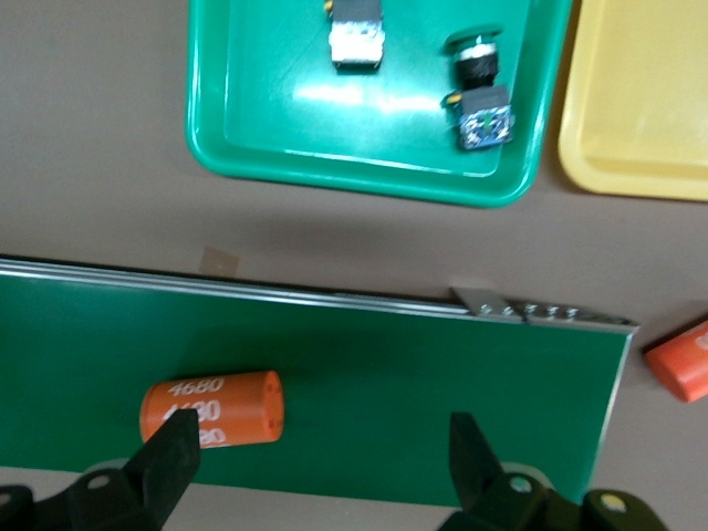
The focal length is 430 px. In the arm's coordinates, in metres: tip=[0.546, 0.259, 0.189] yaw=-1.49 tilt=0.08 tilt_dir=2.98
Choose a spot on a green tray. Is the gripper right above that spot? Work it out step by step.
Green tray: at (273, 115)
Going straight down, the gripper lands at: (342, 321)
Offset right in the picture ≈ -0.053 m
Offset up in the picture ≈ 0.140 m
Picture right, in the arm's axes = (cos(yaw), sin(yaw)) = (cos(-1.49), sin(-1.49)) = (0.081, -0.997)
Picture up, in the arm's axes = (-sin(yaw), cos(yaw)) = (0.997, 0.081)
Move = offset right * picture right + offset up * picture up = -0.053 * (0.081, -0.997) + 0.140 * (0.997, 0.081) = (0.135, 0.064) m
New position = tip + move = (0.546, 0.259) + (0.135, 0.064) = (0.681, 0.323) m
Length of the move = sqrt(0.135^2 + 0.064^2) = 0.149 m
Lined up (within 0.02 m)? 0.149 >= 0.02, so no
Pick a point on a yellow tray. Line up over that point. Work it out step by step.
Yellow tray: at (635, 113)
Going straight down, the gripper lands at: (342, 321)
Offset right in the picture ≈ 0.217 m
Offset up in the picture ≈ 0.140 m
Picture right, in the arm's axes = (cos(yaw), sin(yaw)) = (cos(-1.49), sin(-1.49)) = (0.081, -0.997)
Picture up, in the arm's axes = (-sin(yaw), cos(yaw)) = (0.997, 0.081)
Move = offset right * picture right + offset up * picture up = 0.217 * (0.081, -0.997) + 0.140 * (0.997, 0.081) = (0.157, -0.205) m
New position = tip + move = (0.546, 0.259) + (0.157, -0.205) = (0.703, 0.054) m
Length of the move = sqrt(0.157^2 + (-0.205)^2) = 0.258 m
Lined up before the move (within 0.02 m)? 0.258 >= 0.02, so no
